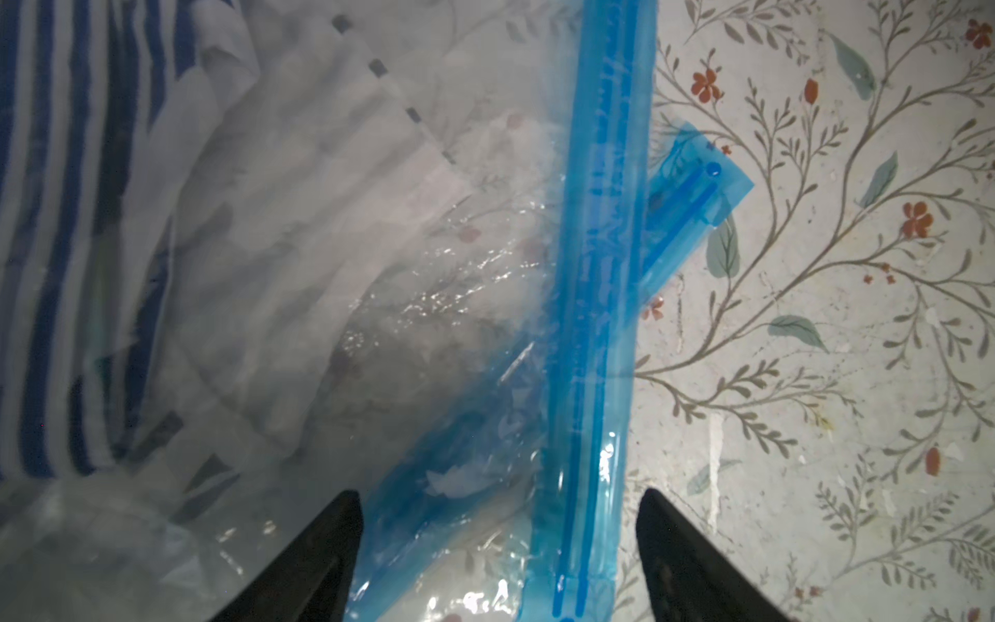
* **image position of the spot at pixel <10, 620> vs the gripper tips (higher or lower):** lower
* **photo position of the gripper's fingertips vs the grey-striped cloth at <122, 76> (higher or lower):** lower
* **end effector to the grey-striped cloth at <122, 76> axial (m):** 0.059
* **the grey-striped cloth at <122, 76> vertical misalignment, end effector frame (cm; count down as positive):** -9.9
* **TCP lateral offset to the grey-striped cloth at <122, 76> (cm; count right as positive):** -11.1
